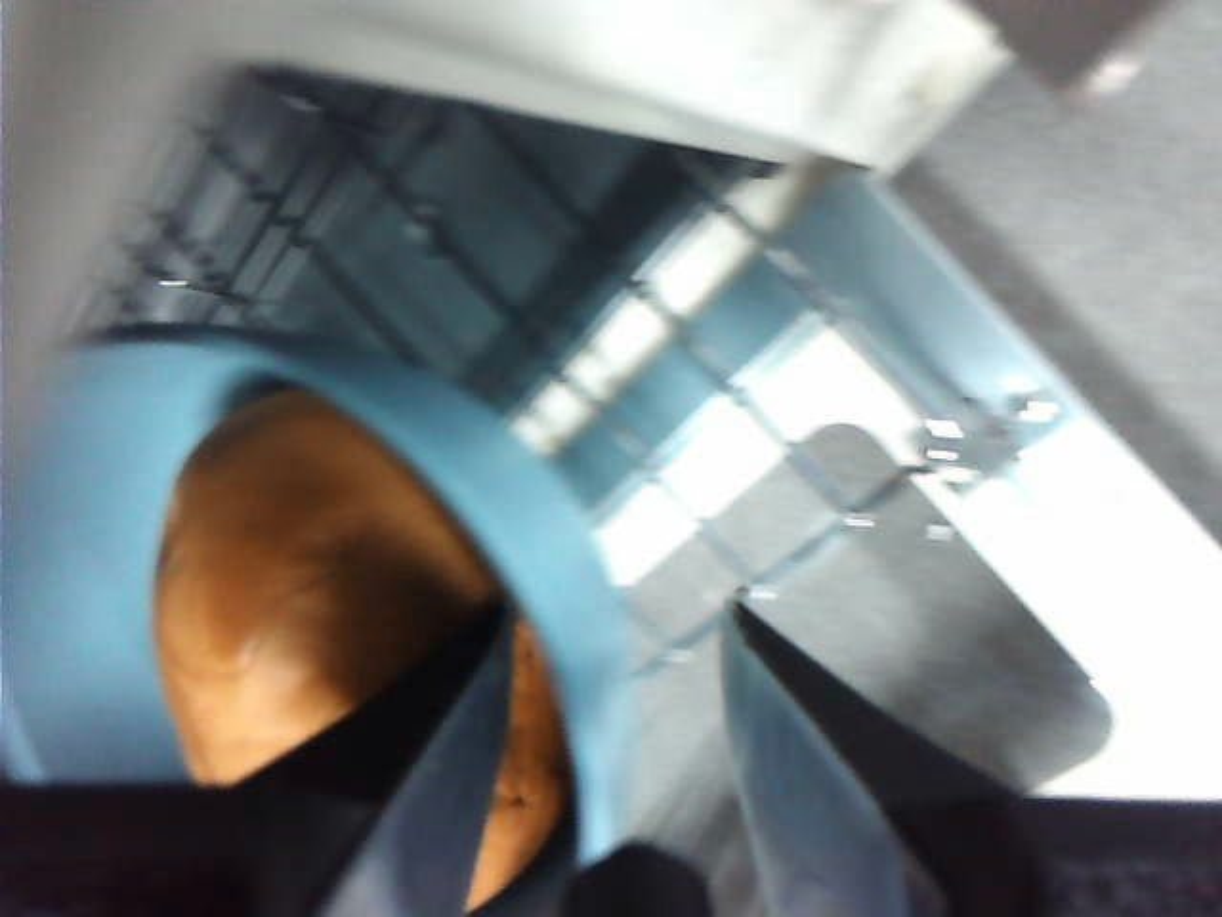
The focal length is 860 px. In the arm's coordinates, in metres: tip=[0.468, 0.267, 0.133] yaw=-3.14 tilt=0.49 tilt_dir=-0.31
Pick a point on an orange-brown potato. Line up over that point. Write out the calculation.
Orange-brown potato: pixel (308, 593)
Spot straight below the gripper: (625, 621)
Offset right in the picture ≈ -0.033 m
Offset up in the picture ≈ 0.010 m
Picture right, in the arm's axes = (cos(yaw), sin(yaw)) = (cos(-3.14), sin(-3.14)) = (-1.000, -0.002)
Picture up, in the arm's axes = (-sin(yaw), cos(yaw)) = (0.002, -1.000)
Move = offset right × picture right + offset up × picture up = -0.033 × (-1.000, -0.002) + 0.010 × (0.002, -1.000) = (0.033, -0.010) m
New position = tip + move = (0.468, 0.267) + (0.033, -0.010) = (0.501, 0.257) m
Length of the move = √(0.033² + (-0.010)²) = 0.034 m
Already lined up (within 0.02 m)? 0.034 ≥ 0.02, so no
